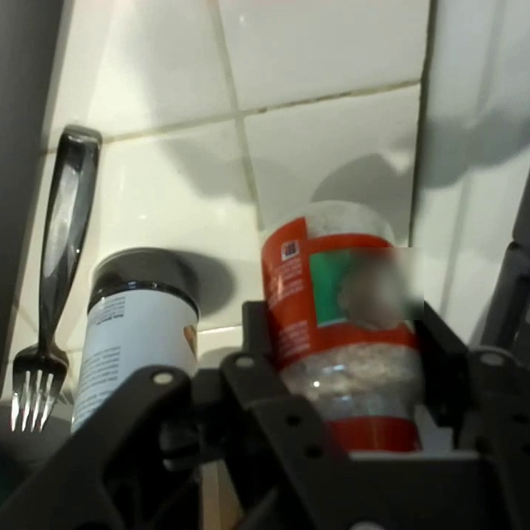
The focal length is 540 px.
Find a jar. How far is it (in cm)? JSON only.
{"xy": [143, 293], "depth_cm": 20.6}
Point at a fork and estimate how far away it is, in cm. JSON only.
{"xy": [39, 366], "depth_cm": 25.9}
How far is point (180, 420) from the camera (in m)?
0.115
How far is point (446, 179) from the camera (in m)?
0.207
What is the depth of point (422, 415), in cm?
13.5
